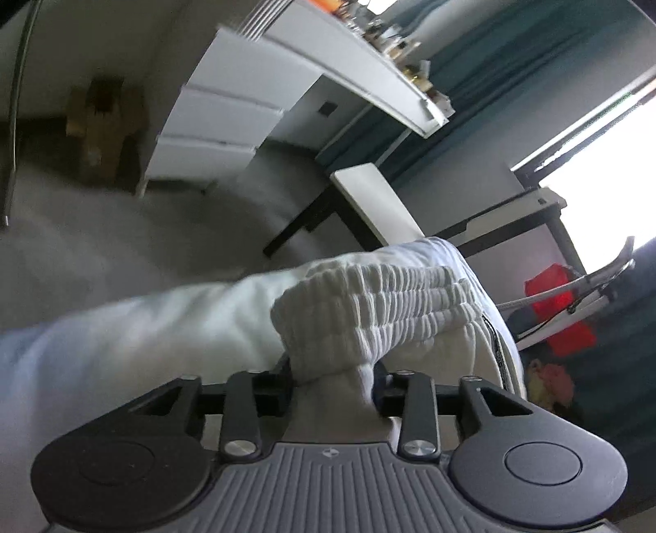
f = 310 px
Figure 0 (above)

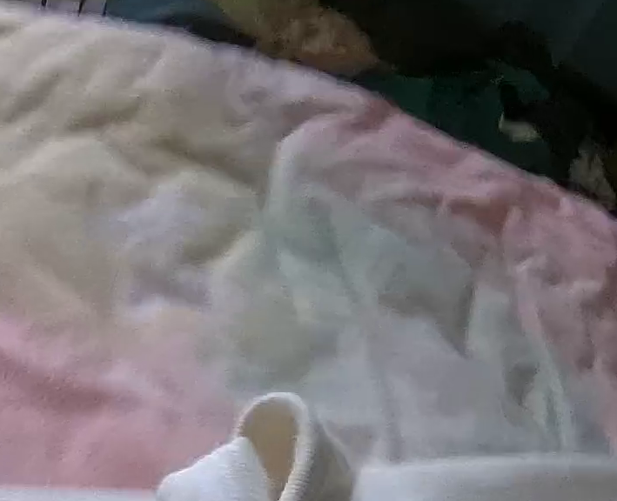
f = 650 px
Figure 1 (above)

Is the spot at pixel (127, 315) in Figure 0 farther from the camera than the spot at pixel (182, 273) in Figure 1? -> no
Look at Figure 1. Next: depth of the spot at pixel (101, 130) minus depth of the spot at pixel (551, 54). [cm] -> -127 centimetres
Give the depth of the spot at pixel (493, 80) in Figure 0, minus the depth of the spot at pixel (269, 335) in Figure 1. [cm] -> 92 centimetres
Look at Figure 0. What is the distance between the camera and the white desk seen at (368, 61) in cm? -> 81 centimetres
